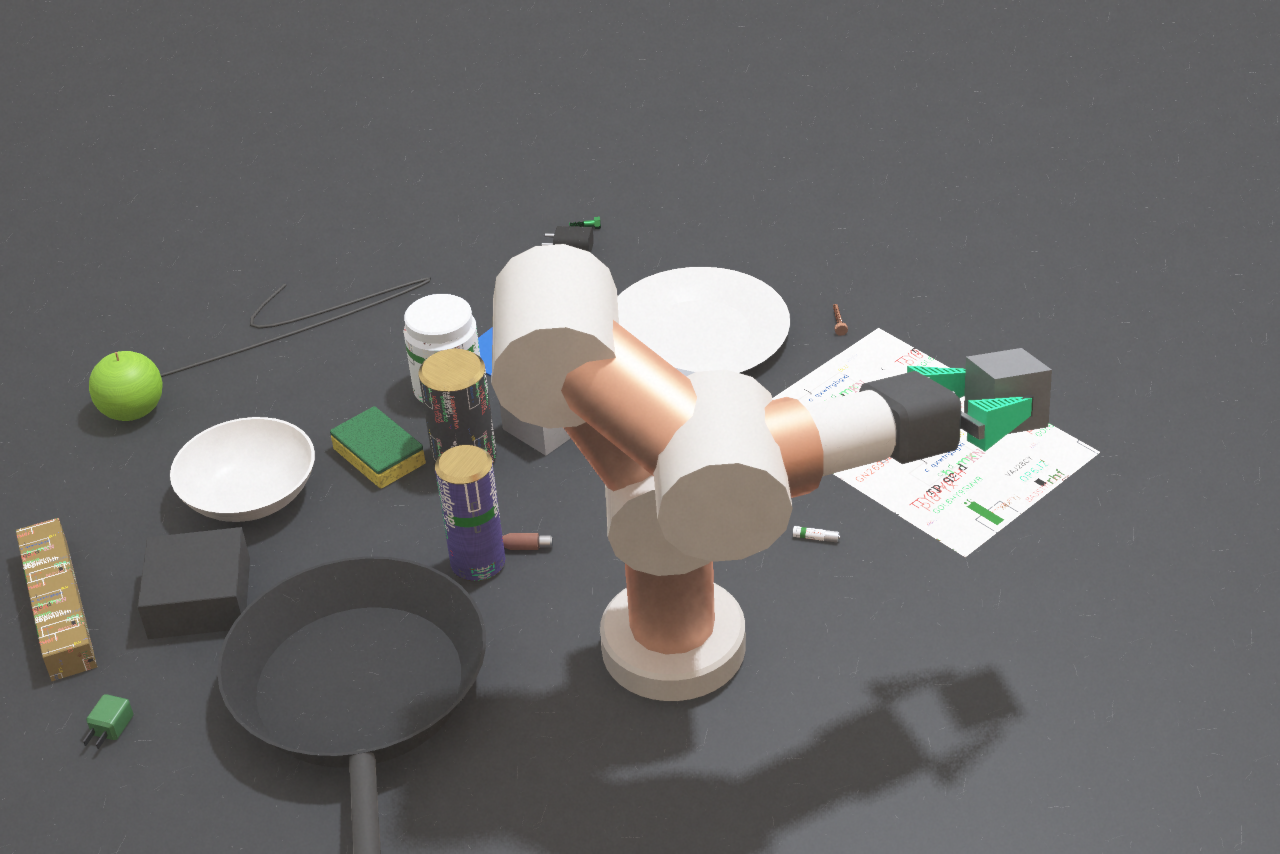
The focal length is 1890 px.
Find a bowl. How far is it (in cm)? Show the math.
Position in the image: (243, 468)
Endpoints: (172, 485), (314, 454)
Span in the image = √((314 - 172)² + (485 - 454)²) = 145 px
True span ≈ 14.4 cm
Distance = focal length × true span / span in the image = 1890 × 14.4 / 145 = 187.7 cm
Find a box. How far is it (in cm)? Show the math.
Position in the image: (55, 600)
Endpoints: (32, 605), (78, 593)
Span in the image = √((78 - 32)² + (605 - 593)²) = 48 px
True span ≈ 4.3 cm
Distance = focal length × true span / span in the image = 1890 × 4.3 / 48 = 169.3 cm
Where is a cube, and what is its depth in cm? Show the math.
Position in the image: (1010, 382)
Endpoints: (965, 388), (1050, 392)
Span in the image = √((1050 - 965)² + (392 - 388)²) = 85 px
True span ≈ 6.9 cm
Distance = focal length × true span / span in the image = 1890 × 6.9 / 85 = 153.4 cm
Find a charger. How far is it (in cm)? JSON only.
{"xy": [108, 719], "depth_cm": 167.2}
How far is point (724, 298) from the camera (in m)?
2.12
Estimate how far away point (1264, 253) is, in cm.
214.8
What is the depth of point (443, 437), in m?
1.89
